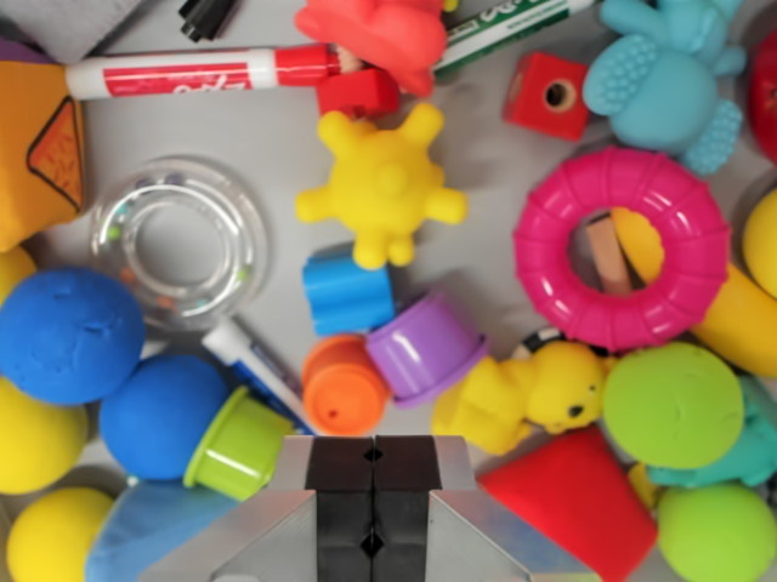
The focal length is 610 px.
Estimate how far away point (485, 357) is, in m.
0.305
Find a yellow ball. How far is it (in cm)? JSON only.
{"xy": [55, 532], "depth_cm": 31.8}
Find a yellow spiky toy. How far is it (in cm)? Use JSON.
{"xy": [384, 188], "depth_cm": 25.5}
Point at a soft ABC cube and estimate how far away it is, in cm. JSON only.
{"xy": [543, 103], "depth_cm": 27.0}
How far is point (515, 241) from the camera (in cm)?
30.5
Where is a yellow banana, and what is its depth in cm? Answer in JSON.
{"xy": [737, 327], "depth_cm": 29.8}
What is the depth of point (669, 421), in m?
0.272
